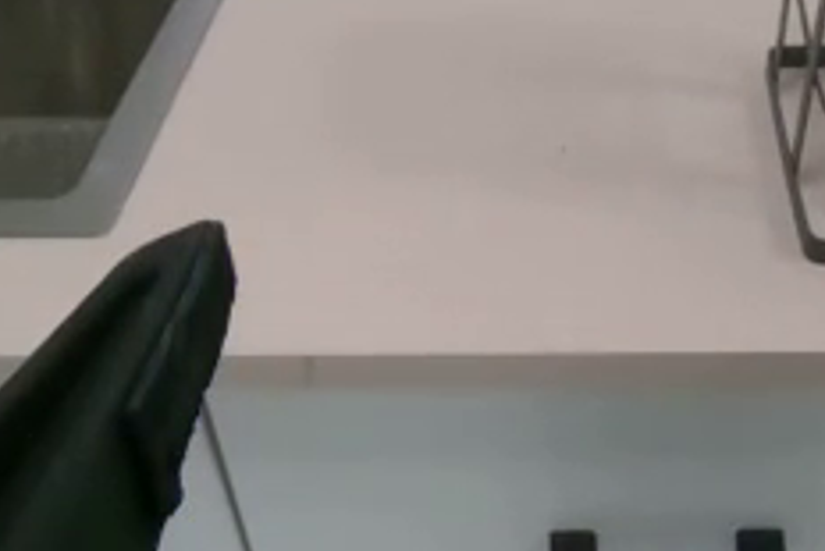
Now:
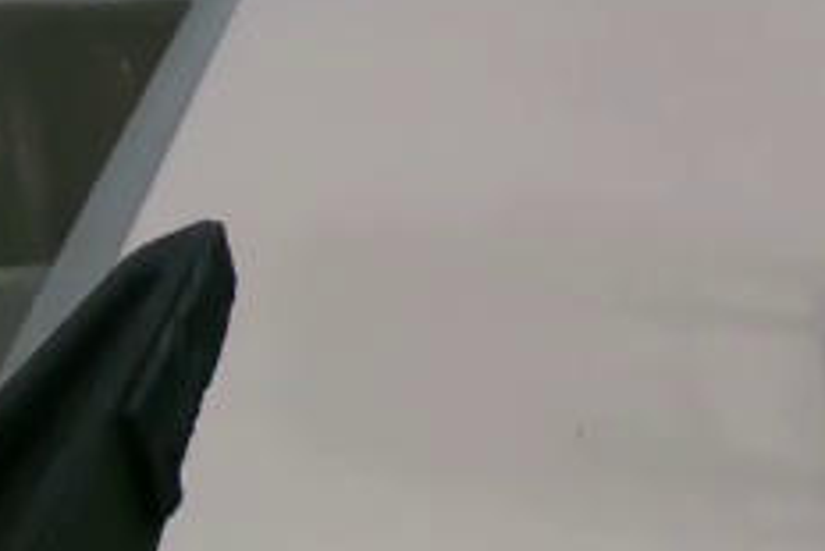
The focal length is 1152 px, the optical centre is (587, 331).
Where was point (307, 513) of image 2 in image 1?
[356, 191]
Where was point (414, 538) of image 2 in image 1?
[437, 205]
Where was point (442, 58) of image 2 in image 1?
out of view
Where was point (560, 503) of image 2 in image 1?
[545, 187]
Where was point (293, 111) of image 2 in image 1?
out of view
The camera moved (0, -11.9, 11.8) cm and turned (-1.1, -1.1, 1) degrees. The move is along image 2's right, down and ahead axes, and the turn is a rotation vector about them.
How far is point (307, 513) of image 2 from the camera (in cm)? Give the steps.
Match in image 1: (356, 191)
Lens distortion: small
With the camera's turn undone = (356, 191) rotated by (1.1, 1.1, -1) degrees = (376, 173)
Shift in y = 173 − 513 = -340 px
Pixels from centre = 173 − 331 = -158 px
Depth = (focal length × move down − pixels from centre × move ahead) / shift = (1152 × (-11.9) − (-158) × 11.8) / (-340) = (-13708.8 − (-1864.4)) / (-340) = -11844.4 / (-340) = 34.8 cm
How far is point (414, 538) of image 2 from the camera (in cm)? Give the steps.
Match in image 1: (437, 205)
Lens distortion: small
With the camera's turn undone = (437, 205) rotated by (1.1, 1.1, -1) degrees = (457, 185)
Shift in y = 185 − 538 = -353 px
Pixels from centre = 185 − 331 = -146 px
Depth = (focal length × move down − pixels from centre × move ahead) / shift = (1152 × (-11.9) − (-146) × 11.8) / (-353) = (-13708.8 − (-1722.8)) / (-353) = -11986 / (-353) = 34.0 cm
